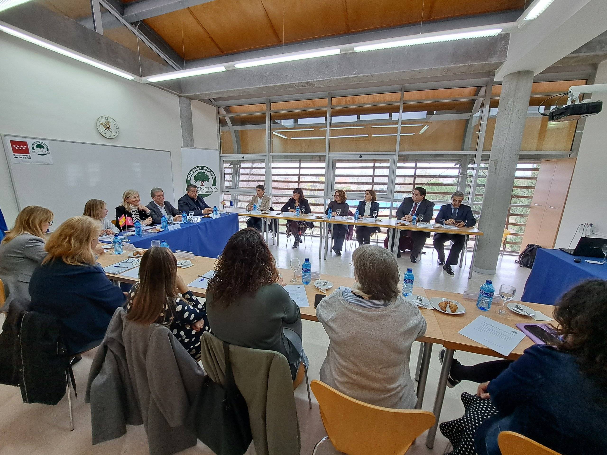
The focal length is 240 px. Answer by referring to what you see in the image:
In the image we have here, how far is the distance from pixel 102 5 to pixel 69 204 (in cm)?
327

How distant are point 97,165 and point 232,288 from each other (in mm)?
4583

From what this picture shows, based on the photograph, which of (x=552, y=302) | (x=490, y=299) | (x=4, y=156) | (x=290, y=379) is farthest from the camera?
(x=4, y=156)

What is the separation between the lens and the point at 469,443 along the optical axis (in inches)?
41.3

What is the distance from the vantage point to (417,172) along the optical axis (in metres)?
5.26

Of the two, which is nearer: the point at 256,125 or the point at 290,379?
the point at 290,379

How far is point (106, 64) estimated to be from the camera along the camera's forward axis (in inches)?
139

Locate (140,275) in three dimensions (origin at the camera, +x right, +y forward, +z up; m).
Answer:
(-0.76, 1.10, -0.22)

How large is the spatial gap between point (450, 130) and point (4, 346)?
6.51 m

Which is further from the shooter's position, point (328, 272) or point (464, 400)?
point (328, 272)

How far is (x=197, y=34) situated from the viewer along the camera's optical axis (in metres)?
4.57

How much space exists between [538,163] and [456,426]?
595 centimetres

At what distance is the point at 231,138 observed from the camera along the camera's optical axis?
646cm

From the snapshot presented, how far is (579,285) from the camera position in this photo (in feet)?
2.90

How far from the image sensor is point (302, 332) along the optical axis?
211cm

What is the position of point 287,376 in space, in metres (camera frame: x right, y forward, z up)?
(-0.07, 0.98, -0.61)

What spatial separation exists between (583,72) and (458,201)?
310cm

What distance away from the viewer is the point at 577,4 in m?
2.27

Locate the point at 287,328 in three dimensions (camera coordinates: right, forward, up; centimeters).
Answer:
(-10, 146, -62)

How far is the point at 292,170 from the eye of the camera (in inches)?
241

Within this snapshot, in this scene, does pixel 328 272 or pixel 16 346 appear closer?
pixel 16 346

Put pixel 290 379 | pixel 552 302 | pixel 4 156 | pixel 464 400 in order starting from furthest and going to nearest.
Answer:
pixel 4 156 → pixel 552 302 → pixel 464 400 → pixel 290 379

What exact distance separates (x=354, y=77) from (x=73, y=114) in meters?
4.62
